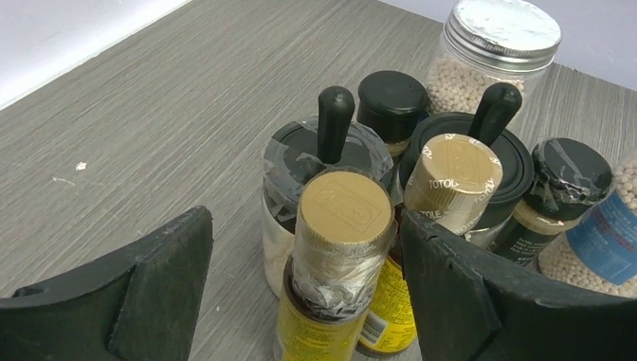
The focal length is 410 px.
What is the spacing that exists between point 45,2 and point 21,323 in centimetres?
41.6

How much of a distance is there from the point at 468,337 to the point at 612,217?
190mm

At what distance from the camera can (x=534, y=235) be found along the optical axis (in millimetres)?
234

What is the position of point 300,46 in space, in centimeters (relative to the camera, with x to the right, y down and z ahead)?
(-2.0, -14.5, 43.9)

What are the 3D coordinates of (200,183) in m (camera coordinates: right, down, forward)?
(-0.091, 0.002, 0.313)

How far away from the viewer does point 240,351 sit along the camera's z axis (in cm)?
24.0

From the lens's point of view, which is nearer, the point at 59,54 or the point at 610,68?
the point at 59,54

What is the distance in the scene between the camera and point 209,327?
9.72 inches

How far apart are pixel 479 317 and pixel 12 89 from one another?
43.2cm

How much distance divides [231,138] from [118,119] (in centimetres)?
10.0

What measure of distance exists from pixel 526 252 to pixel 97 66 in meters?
0.401

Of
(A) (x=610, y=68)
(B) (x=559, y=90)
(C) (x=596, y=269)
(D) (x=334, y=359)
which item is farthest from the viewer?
(A) (x=610, y=68)

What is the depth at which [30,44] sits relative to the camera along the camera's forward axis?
366mm

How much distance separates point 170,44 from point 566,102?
415 millimetres

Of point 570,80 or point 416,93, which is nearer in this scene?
point 416,93

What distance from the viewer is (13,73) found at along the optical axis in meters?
0.361

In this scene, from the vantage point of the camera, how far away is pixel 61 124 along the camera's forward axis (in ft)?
1.113

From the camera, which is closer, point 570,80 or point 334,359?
point 334,359

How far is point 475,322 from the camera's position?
8.3cm

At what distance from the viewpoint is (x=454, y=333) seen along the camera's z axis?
0.312 ft

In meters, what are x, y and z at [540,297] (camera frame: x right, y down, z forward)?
(0.035, 0.019, 0.066)

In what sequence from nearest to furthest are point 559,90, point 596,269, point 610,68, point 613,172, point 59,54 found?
1. point 613,172
2. point 596,269
3. point 59,54
4. point 559,90
5. point 610,68

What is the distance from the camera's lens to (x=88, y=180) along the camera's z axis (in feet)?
1.003
